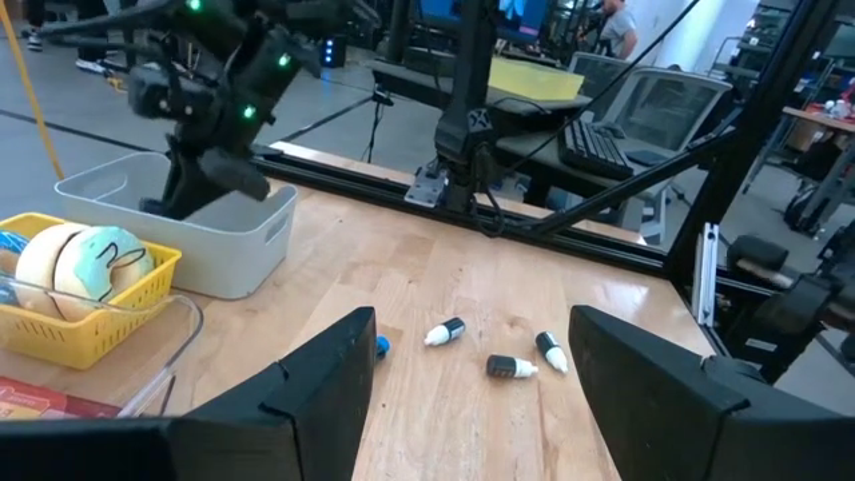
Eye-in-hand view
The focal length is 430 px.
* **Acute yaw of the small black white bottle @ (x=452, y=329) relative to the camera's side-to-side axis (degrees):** 40
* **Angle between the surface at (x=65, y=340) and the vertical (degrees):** 8
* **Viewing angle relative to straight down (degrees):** 62
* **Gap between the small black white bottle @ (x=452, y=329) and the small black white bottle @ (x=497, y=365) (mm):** 44
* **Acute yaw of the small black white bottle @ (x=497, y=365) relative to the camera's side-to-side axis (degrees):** 5
